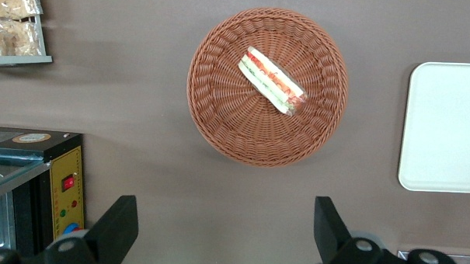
In a 180-degree rotated copy of this photo, is the gripper to the left of the sandwich?
no
To bring the sandwich within the gripper's grasp, should the gripper travel toward the camera image's right side?
yes
